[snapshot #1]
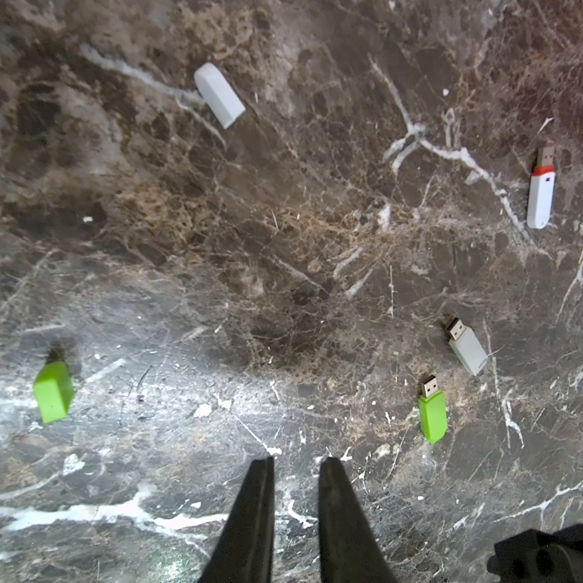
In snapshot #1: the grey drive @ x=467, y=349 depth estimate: 25.0 cm
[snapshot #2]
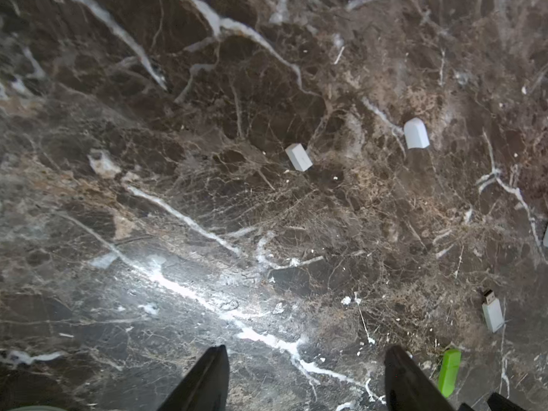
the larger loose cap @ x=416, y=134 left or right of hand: right
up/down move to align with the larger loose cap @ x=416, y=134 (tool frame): up: 5.1 cm
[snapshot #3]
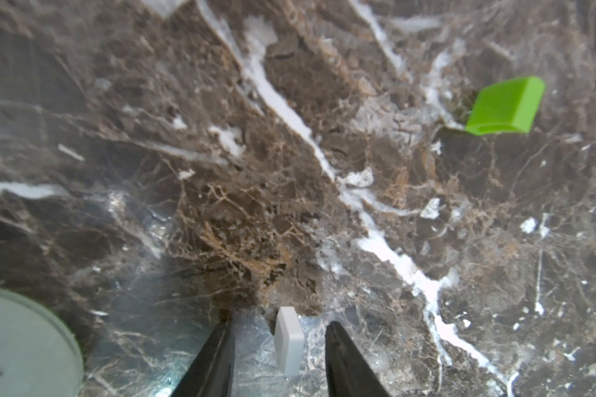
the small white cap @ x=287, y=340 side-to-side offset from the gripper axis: right: 0.4 cm
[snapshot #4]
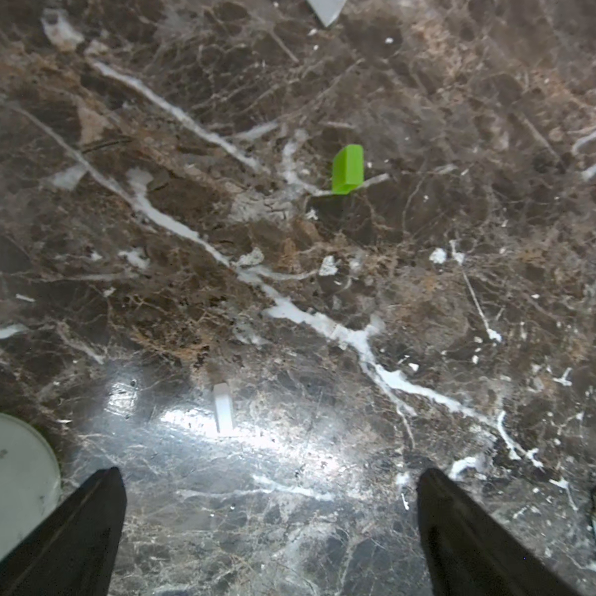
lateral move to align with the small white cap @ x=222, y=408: left: 2.1 cm
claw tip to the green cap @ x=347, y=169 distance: 12.3 cm
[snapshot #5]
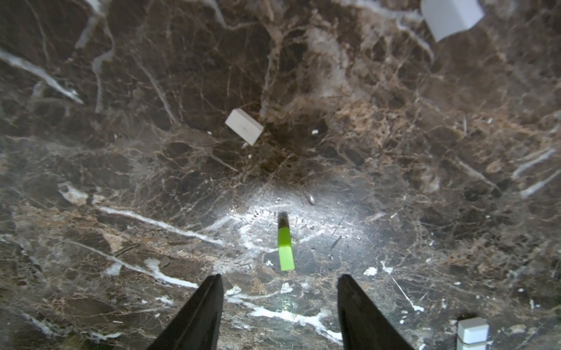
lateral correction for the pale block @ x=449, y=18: right: 7.2 cm
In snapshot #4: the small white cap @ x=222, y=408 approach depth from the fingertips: 6.2 cm
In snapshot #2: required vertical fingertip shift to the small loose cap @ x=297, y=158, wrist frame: up: 4.4 cm
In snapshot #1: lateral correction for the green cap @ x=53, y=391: left: 9.6 cm
